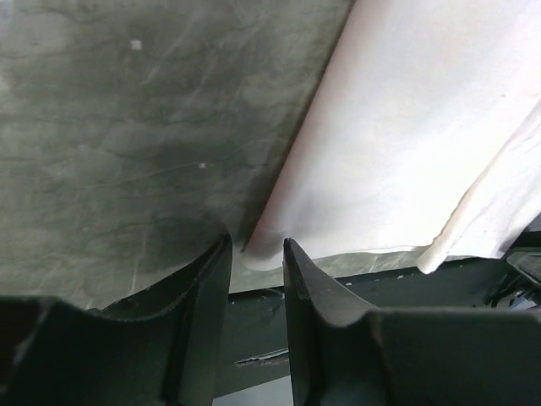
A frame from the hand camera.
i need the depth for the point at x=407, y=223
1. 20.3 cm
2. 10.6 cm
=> 1
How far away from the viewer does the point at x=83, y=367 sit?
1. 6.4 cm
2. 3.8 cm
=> 2
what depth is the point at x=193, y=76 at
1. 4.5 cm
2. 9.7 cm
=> 2
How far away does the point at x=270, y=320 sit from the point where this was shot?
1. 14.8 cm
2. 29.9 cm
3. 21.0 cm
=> 3
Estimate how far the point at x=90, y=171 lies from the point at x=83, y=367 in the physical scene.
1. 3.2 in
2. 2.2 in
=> 1
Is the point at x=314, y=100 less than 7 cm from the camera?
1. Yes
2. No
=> 2
